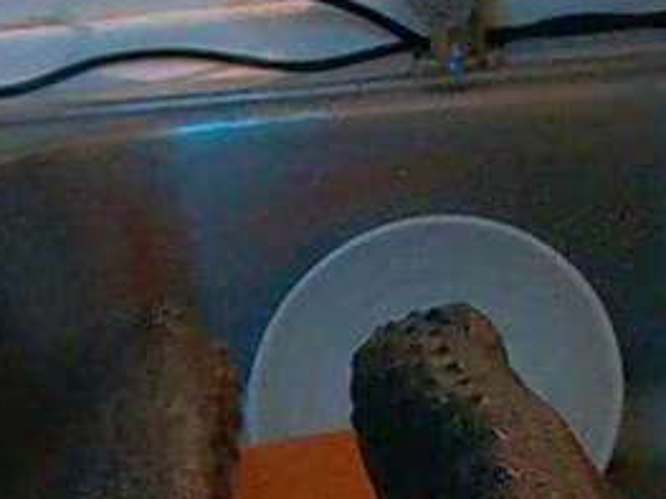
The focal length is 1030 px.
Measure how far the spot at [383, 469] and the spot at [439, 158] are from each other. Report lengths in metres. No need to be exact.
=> 0.42 m.
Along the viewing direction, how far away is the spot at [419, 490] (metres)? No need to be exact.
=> 0.08 m.
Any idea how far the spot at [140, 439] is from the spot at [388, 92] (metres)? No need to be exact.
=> 0.45 m.
